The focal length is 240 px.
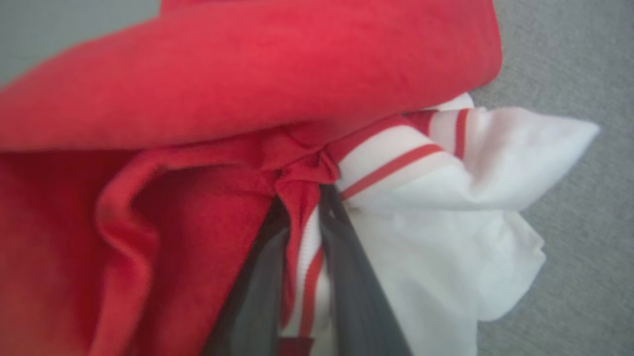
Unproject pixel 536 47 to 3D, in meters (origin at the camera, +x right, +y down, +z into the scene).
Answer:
(0.148, -0.083, 0.153)

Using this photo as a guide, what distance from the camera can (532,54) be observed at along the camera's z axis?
0.498 feet

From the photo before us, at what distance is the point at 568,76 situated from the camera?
0.481 ft

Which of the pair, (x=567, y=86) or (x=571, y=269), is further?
(x=567, y=86)

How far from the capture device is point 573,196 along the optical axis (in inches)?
4.94

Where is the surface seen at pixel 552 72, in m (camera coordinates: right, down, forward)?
(0.153, -0.063, 0.147)

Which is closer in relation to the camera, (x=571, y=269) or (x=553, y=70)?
(x=571, y=269)

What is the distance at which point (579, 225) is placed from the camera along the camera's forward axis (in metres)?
0.121

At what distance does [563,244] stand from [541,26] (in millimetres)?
149

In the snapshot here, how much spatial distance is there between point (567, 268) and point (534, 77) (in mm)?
114

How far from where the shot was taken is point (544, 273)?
4.61 inches

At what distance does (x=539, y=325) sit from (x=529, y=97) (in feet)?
0.415

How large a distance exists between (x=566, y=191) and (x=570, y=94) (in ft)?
0.216

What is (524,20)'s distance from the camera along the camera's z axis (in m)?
0.161

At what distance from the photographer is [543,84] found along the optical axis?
145 millimetres

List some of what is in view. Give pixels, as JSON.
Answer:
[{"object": "garment", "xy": [247, 84]}]

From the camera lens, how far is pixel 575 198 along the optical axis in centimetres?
12.5
